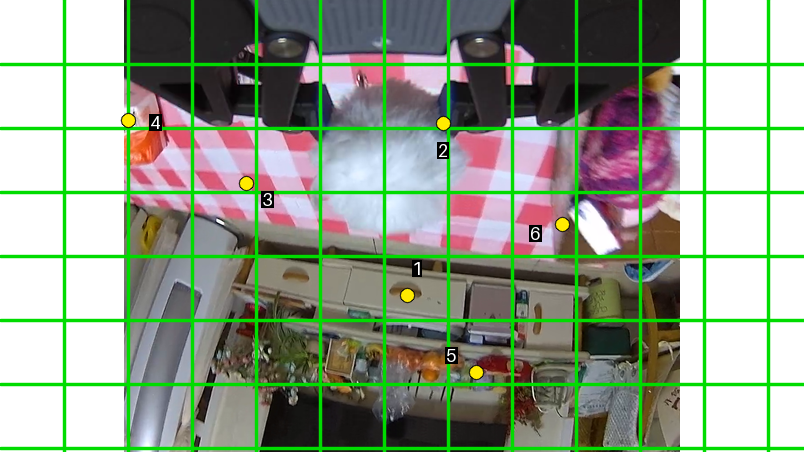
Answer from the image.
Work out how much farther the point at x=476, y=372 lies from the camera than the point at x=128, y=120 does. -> It's 102.2 cm deeper.
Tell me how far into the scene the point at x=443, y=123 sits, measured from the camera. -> The camera is 11.3 cm from the point at x=443, y=123.
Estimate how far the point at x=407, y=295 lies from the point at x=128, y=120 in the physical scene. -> Close to 119.8 cm.
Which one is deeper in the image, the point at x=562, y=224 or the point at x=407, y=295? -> the point at x=407, y=295
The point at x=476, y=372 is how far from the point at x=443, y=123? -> Roughly 140.5 cm in a straight line.
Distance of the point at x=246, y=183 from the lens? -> Looks like 47.1 cm.
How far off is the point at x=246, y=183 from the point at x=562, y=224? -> Just about 43.6 cm.
